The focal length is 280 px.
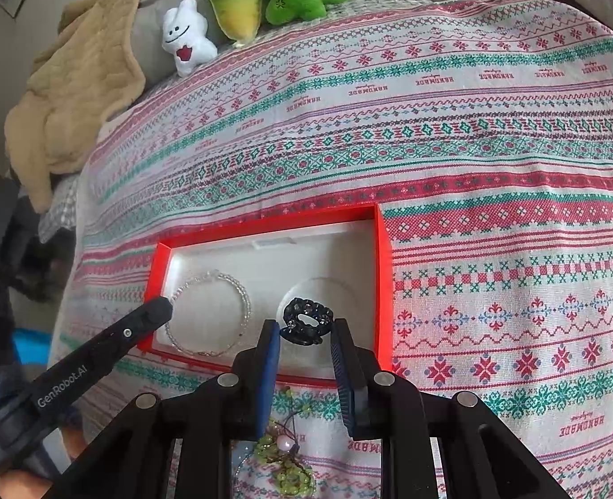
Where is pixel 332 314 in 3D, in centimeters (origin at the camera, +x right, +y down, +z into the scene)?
(1.2, 3.1, 12.8)

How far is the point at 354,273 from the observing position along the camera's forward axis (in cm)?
14.9

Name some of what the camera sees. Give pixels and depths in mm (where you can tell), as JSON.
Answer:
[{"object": "black beaded bracelet", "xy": [307, 321]}, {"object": "beige blanket", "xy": [77, 94]}, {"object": "clear beaded bracelet", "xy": [244, 300]}, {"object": "white moulded insert", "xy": [353, 260], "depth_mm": 151}]

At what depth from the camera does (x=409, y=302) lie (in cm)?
16.7

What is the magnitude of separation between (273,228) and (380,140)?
4.86 inches

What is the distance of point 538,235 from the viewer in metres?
0.136

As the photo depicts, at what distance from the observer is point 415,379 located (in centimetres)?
14.5

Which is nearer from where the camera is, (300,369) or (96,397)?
(300,369)

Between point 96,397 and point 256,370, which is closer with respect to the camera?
point 256,370

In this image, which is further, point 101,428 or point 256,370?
point 101,428

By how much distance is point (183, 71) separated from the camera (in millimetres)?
480

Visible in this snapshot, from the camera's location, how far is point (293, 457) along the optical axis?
14.9 centimetres

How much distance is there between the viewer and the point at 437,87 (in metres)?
0.218

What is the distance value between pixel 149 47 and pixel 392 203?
726mm

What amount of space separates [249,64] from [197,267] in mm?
299

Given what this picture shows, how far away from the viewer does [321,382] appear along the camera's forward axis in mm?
124

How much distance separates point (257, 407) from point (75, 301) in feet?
1.572

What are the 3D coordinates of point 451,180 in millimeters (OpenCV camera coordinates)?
(105, -51, 175)
